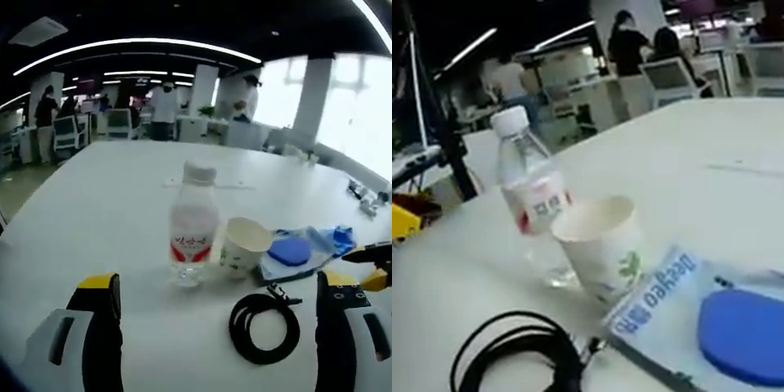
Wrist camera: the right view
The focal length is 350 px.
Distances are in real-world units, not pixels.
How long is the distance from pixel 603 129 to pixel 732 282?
4346 millimetres

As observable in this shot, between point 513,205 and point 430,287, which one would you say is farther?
point 430,287

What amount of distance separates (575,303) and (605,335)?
0.057m

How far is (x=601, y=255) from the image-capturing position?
0.820ft

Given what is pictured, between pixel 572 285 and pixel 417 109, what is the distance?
0.502m

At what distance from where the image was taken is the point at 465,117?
562.8 cm

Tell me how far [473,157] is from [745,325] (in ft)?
7.025

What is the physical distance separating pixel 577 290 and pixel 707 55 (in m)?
3.592

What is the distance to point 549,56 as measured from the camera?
18.646 feet

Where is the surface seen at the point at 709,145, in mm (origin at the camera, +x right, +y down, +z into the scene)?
(225, -101, 627)

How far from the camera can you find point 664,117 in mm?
966

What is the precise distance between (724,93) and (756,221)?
344.6 centimetres

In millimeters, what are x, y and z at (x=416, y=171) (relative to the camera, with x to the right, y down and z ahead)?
(-340, -59, 630)

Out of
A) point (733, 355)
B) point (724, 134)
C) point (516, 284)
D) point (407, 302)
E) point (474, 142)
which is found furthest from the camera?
point (474, 142)

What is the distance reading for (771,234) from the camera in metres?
0.310

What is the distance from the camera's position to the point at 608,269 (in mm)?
255

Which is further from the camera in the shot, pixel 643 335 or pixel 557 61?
pixel 557 61

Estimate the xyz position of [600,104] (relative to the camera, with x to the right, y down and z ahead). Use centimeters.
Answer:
(14.3, -117.4, 433.5)

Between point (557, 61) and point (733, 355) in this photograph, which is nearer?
point (733, 355)

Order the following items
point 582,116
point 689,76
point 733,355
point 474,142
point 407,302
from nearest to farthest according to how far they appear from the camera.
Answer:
point 733,355
point 407,302
point 474,142
point 689,76
point 582,116

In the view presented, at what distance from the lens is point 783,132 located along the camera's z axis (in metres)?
0.604

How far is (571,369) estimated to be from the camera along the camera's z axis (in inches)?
8.44

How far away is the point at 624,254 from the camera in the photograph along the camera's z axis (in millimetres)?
254
